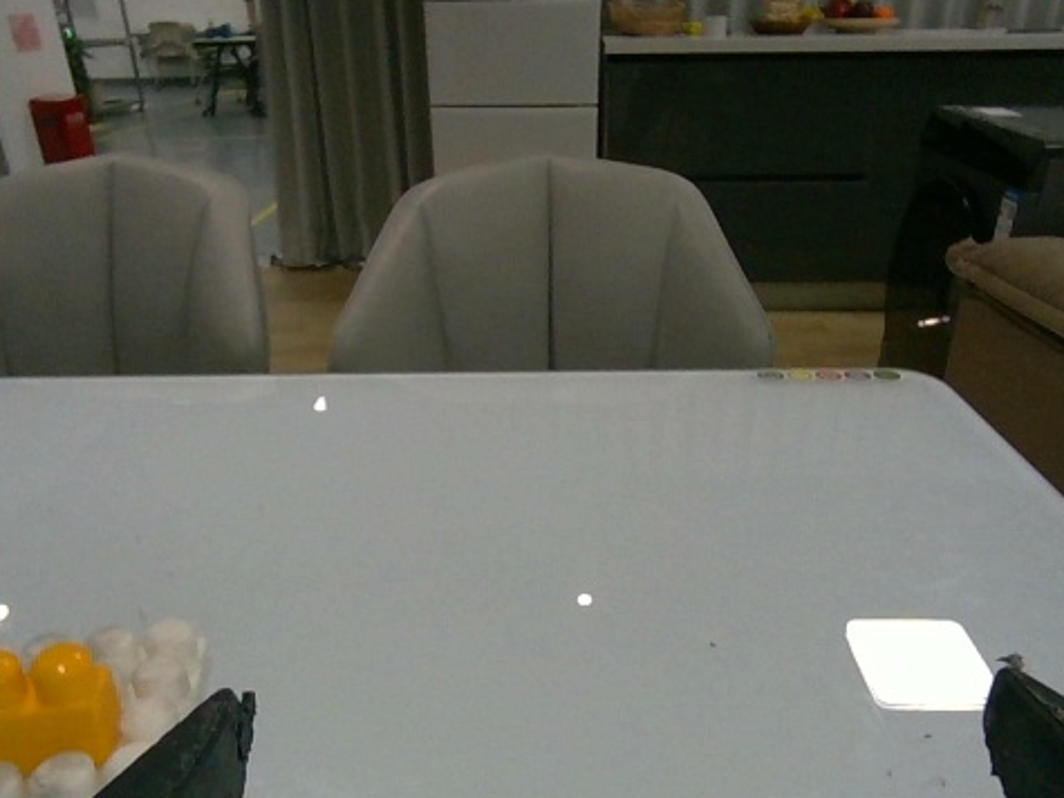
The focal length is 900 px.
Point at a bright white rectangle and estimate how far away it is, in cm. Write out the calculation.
Position in the image: (917, 662)
Edge pixels: (859, 664), (986, 664)
Size in pixels = 986 - 859 = 127 px
Real size ≈ 7.3 cm
Distance from the camera = focal length * real size / size in pixels = 900 * 7.3 / 127 = 51.7 cm
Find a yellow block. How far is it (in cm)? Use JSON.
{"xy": [16, 718], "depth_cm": 39.6}
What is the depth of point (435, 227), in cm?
96.4
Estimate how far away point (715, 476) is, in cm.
70.6
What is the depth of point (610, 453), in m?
0.743
